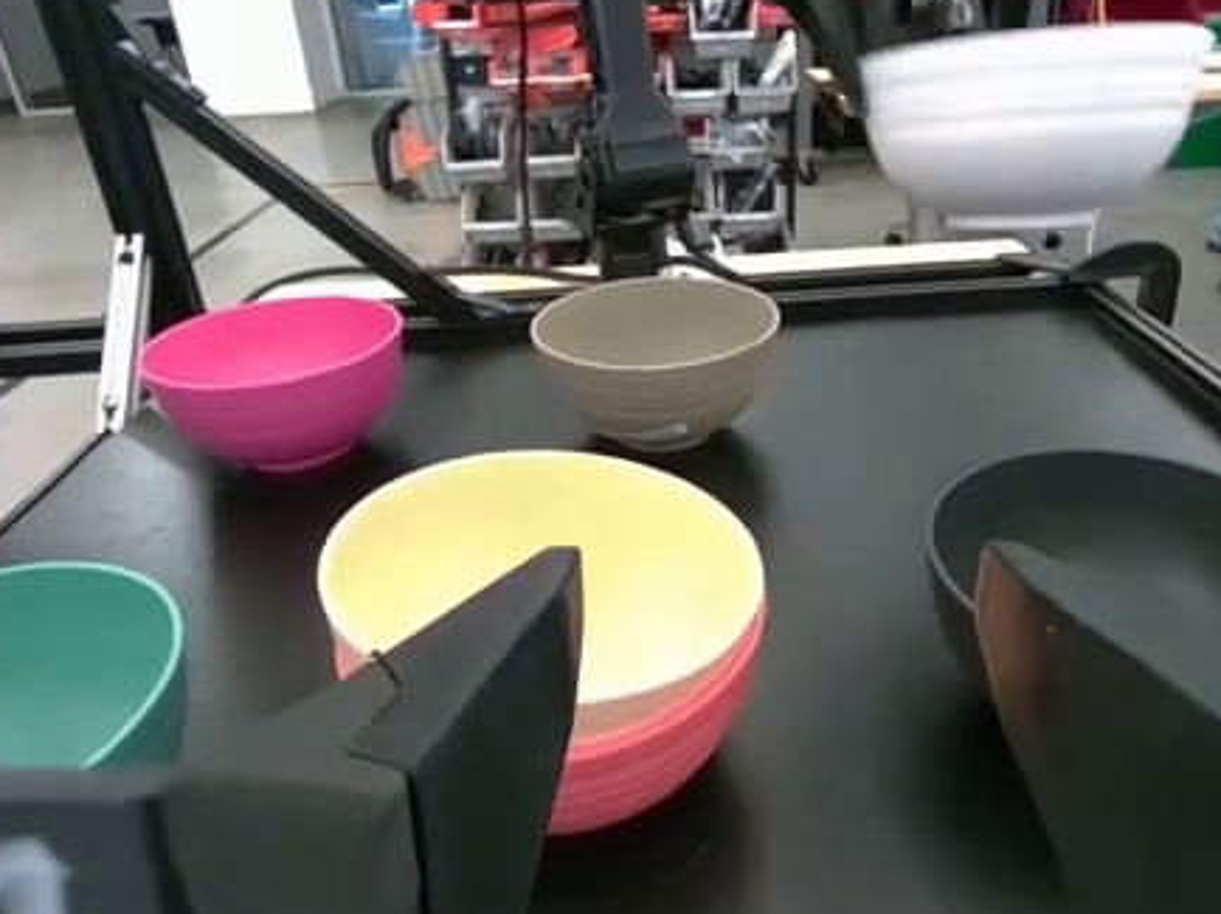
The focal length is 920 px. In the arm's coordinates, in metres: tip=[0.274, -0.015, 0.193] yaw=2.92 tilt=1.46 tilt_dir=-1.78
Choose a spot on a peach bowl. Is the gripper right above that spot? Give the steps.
Peach bowl: pixel (651, 583)
Spot straight below the gripper: below the picture
Gap right in the picture ≈ -0.035 m
Gap up in the picture ≈ 0.203 m
Picture right, in the arm's axes = (cos(yaw), sin(yaw)) = (cos(2.92), sin(2.92)) = (-0.976, 0.220)
Picture up, in the arm's axes = (-sin(yaw), cos(yaw)) = (-0.220, -0.976)
Move = gap right * picture right + gap up * picture up = -0.035 * (-0.976, 0.220) + 0.203 * (-0.220, -0.976) = (-0.011, -0.206) m
Goal = tip + move = (0.274, -0.015) + (-0.011, -0.206) = (0.263, -0.221) m
Length of the move = sqrt((-0.011)^2 + (-0.206)^2) = 0.206 m
Lined up (within 0.02 m)? 0.206 >= 0.02, so no
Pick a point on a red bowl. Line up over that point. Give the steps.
Red bowl: pixel (634, 743)
Spot straight below the gripper: below the picture
Gap right in the picture ≈ -0.034 m
Gap up in the picture ≈ 0.104 m
Picture right, in the arm's axes = (cos(yaw), sin(yaw)) = (cos(2.92), sin(2.92)) = (-0.976, 0.220)
Picture up, in the arm's axes = (-sin(yaw), cos(yaw)) = (-0.220, -0.976)
Move = gap right * picture right + gap up * picture up = -0.034 * (-0.976, 0.220) + 0.104 * (-0.220, -0.976) = (0.010, -0.109) m
Goal = tip + move = (0.274, -0.015) + (0.010, -0.109) = (0.284, -0.124) m
Length of the move = sqrt(0.010^2 + (-0.109)^2) = 0.109 m
Lined up to begin with (within 0.02 m)? 0.109 >= 0.02, so no
